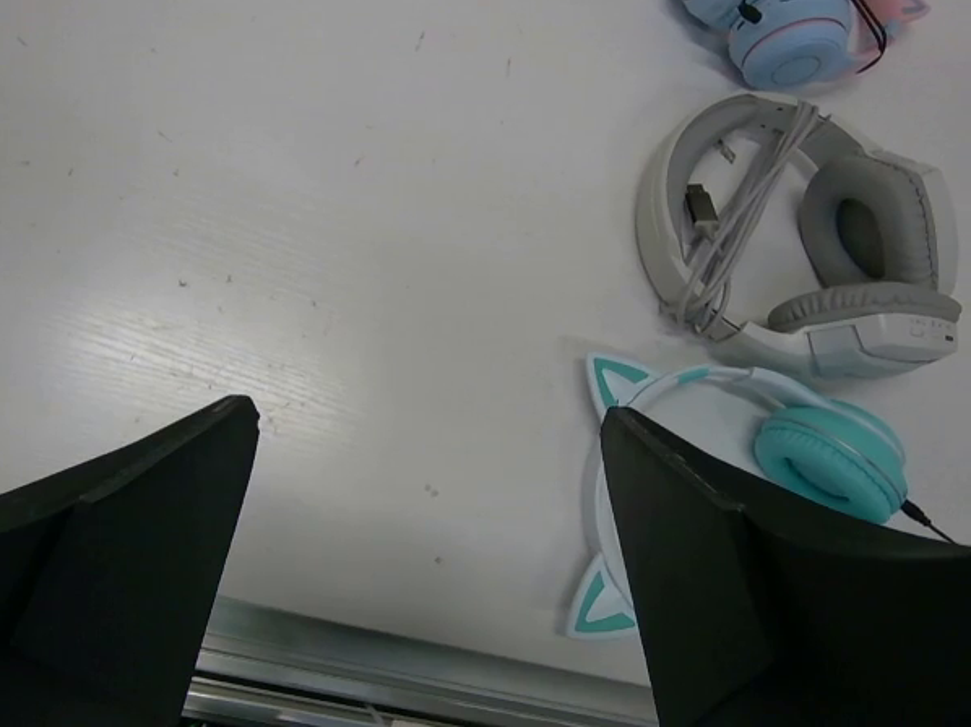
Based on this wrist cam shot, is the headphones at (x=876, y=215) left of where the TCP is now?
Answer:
no
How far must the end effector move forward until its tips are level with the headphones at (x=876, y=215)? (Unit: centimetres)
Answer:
About 24.8 cm, forward only.
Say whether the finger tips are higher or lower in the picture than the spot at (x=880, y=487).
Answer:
In the picture, the finger tips appear higher than the spot at (x=880, y=487).
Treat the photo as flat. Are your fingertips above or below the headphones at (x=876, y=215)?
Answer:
In the photo, the fingertips are below the headphones at (x=876, y=215).
